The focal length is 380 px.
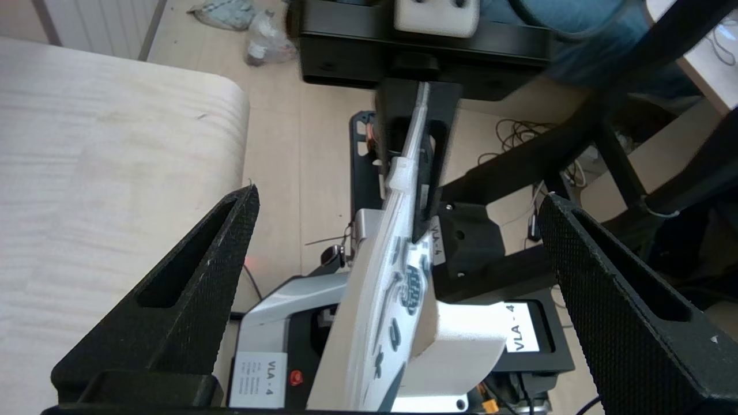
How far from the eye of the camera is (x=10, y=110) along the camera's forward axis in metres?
0.325

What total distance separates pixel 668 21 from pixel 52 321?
1.347ft

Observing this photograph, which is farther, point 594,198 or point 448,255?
point 594,198

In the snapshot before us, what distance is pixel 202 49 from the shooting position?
1.492 metres

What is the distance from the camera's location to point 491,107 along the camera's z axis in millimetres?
1783

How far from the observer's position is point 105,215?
0.304 m

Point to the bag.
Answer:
(381, 299)

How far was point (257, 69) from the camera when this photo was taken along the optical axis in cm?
153.8

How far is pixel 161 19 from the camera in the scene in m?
1.498

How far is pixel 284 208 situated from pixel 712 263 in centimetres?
160.9

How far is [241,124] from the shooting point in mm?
422

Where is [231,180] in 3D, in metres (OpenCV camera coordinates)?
(-0.139, -0.032, 0.372)

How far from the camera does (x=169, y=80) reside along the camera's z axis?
1.310 ft

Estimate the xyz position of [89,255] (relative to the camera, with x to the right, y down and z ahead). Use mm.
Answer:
(-216, 32, 285)

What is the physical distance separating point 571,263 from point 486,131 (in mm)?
1803

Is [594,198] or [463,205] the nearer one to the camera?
[463,205]

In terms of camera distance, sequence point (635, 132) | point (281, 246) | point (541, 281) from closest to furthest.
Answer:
point (541, 281), point (281, 246), point (635, 132)

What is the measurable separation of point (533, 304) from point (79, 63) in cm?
60.8
